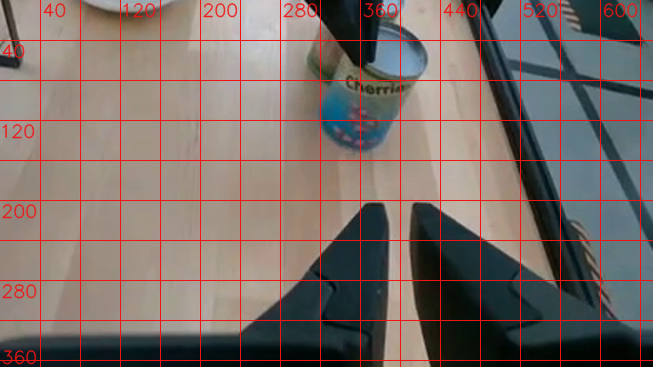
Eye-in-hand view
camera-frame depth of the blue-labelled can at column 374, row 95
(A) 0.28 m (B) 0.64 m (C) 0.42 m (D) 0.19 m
C
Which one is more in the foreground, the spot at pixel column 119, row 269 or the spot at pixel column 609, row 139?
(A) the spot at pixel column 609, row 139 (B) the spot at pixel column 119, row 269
B
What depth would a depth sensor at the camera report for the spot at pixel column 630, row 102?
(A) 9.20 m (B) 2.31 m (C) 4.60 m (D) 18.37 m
B
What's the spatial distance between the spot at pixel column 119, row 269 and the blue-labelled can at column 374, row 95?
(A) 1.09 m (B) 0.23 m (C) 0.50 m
B
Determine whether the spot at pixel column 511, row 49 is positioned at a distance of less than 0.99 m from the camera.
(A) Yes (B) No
B
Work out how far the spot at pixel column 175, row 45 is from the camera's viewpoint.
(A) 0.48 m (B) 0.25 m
A
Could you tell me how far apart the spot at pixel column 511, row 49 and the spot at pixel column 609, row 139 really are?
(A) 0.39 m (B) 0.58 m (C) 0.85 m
B
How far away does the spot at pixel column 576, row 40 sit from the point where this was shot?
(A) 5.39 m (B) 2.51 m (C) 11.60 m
B
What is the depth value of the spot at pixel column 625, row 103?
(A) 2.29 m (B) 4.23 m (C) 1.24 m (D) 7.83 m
A
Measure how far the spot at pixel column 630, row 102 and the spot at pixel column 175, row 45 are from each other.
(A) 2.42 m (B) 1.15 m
A
